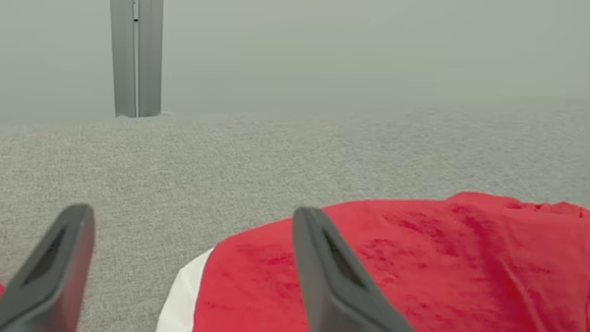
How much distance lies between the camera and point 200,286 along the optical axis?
0.793 ft

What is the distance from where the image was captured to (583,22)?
1041 mm

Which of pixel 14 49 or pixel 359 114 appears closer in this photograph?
pixel 359 114

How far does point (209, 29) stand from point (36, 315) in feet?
2.371

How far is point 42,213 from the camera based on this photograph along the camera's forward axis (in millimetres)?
288

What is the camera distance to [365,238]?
0.871 ft

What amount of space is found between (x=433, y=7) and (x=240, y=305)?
76.9 cm

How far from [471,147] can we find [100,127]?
323 millimetres

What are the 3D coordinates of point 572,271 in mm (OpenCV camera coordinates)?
(118, 46, 243)

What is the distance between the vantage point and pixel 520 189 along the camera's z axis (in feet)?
1.345

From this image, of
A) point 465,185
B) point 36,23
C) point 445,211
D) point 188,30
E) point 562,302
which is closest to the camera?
point 562,302

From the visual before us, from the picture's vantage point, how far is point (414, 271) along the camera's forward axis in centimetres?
25.9

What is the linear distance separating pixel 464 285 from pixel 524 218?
4.3 centimetres

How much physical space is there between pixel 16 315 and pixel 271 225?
0.213 metres

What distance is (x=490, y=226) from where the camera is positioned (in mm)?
263

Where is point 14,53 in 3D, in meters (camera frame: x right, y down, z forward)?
(-0.388, -0.162, 0.644)

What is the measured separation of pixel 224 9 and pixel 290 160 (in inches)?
16.70

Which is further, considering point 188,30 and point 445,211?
point 188,30

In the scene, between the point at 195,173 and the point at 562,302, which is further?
the point at 195,173

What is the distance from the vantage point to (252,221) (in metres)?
0.317

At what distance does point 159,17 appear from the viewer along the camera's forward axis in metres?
0.710

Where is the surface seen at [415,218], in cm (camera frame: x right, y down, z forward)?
(6.0, 2.7, 27.4)

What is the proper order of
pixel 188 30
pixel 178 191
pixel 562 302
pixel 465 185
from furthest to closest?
pixel 188 30 → pixel 465 185 → pixel 178 191 → pixel 562 302
